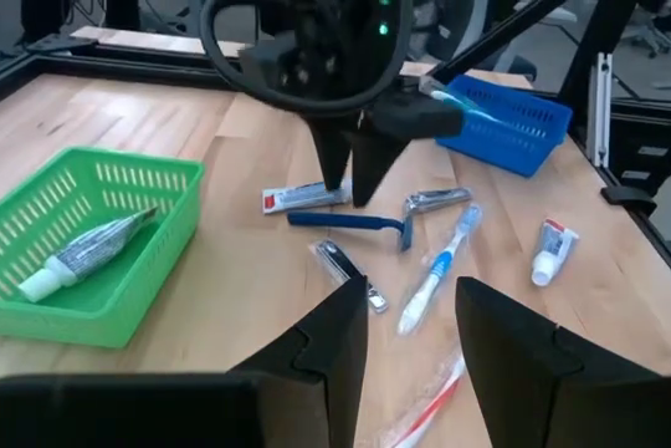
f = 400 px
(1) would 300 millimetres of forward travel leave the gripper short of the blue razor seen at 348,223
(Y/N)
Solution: N.
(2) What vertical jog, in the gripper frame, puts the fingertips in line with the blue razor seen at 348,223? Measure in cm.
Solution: 6.5 centimetres down.
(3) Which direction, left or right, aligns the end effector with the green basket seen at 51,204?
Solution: Left.
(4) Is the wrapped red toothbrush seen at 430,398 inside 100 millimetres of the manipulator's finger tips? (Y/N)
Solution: N.
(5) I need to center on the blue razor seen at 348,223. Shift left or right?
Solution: Left.
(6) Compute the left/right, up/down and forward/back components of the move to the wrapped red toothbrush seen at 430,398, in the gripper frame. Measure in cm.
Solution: 2.4 centimetres to the right, then 13.9 centimetres down, then 11.2 centimetres forward.
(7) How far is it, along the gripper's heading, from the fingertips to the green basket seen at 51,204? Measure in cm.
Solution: 18.7 centimetres.
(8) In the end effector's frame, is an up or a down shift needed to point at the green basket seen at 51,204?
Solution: Down.
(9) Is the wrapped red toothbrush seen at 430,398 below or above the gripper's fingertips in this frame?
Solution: Below.
